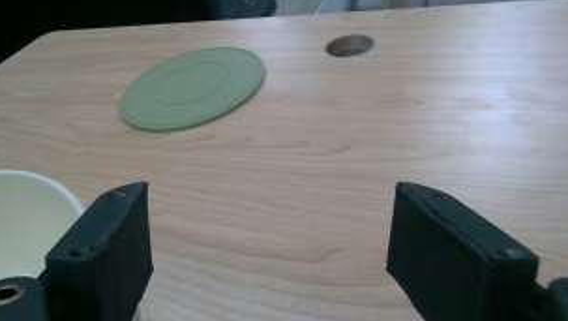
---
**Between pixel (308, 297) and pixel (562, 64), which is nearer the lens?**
pixel (308, 297)

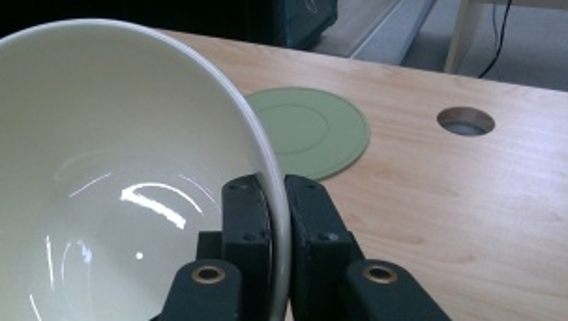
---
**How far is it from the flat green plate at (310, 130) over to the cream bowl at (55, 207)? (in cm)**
27.8 centimeters

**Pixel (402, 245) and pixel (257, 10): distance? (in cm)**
136.9 centimeters

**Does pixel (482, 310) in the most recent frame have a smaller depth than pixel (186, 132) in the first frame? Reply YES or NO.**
YES

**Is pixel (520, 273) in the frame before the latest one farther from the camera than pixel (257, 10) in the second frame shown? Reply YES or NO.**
NO

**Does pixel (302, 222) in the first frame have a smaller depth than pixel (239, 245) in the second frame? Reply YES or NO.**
NO

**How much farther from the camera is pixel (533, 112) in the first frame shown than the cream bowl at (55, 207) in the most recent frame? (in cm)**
15.6 centimeters

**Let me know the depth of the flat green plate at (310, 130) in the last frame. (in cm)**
40.5 centimeters

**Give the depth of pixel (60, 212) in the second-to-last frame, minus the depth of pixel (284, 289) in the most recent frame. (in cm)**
6.9 centimeters

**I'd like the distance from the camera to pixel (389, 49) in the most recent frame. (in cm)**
191.5 centimeters

